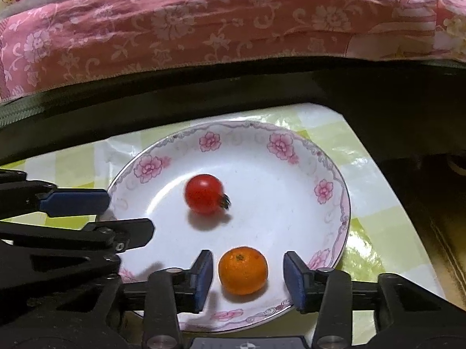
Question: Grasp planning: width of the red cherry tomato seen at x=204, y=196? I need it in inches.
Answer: 1.1 inches

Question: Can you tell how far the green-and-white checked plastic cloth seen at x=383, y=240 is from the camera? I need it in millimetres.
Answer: 196 millimetres

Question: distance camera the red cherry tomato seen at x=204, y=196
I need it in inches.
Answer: 8.1 inches

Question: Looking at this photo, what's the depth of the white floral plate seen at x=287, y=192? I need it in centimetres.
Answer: 22.6 centimetres

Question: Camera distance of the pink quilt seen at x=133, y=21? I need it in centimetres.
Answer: 24.0 centimetres

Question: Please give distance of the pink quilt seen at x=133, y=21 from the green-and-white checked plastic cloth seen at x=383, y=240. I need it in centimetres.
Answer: 30.1 centimetres

